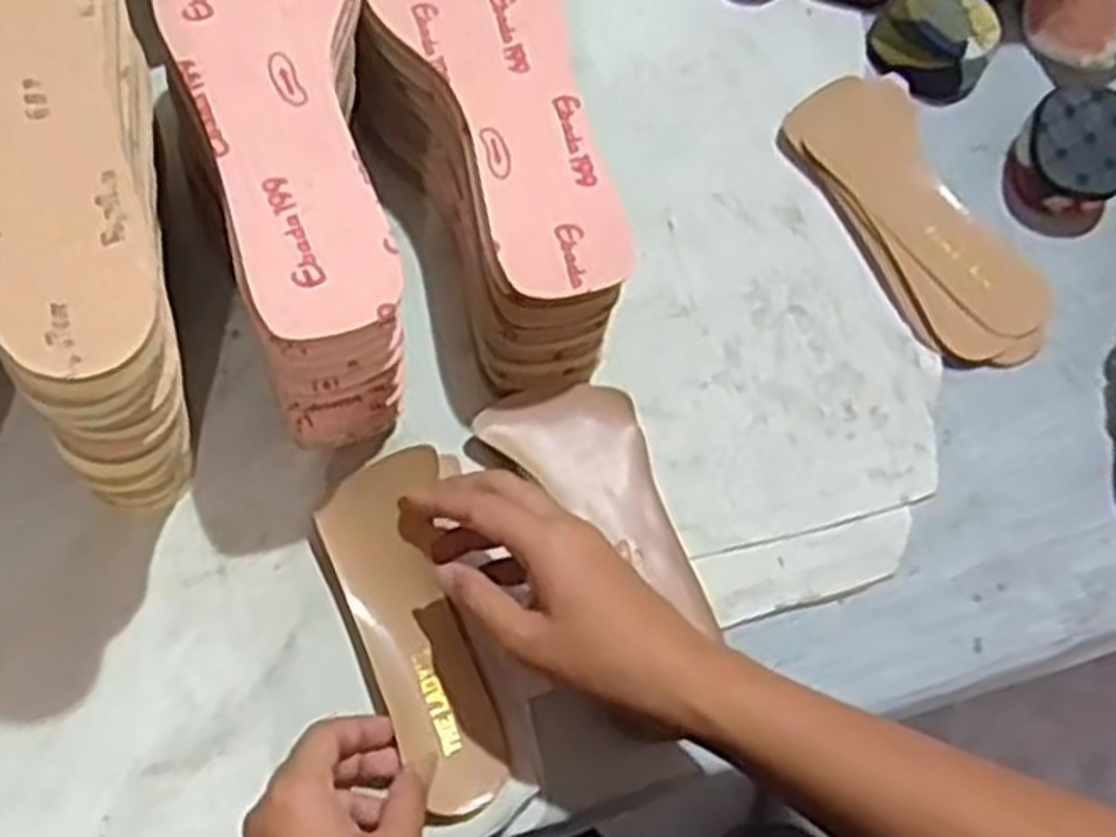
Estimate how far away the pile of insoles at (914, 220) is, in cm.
56.5
